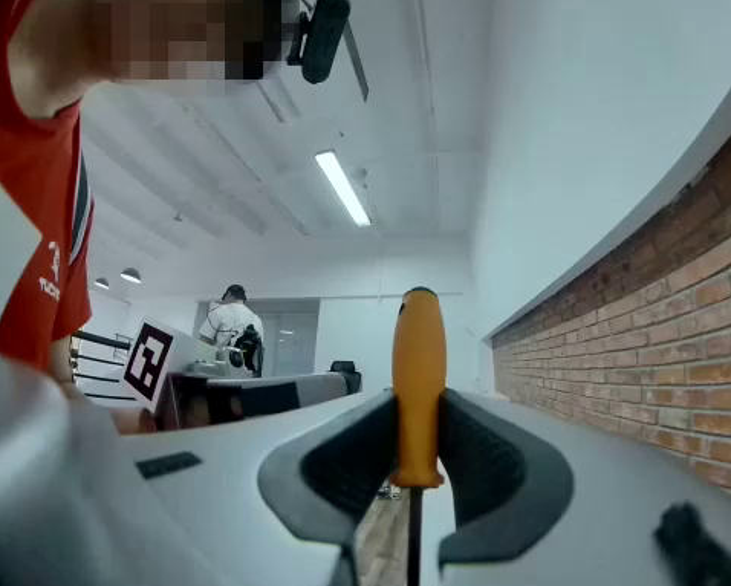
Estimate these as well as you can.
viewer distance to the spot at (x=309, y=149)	240 cm
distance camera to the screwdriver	10 cm
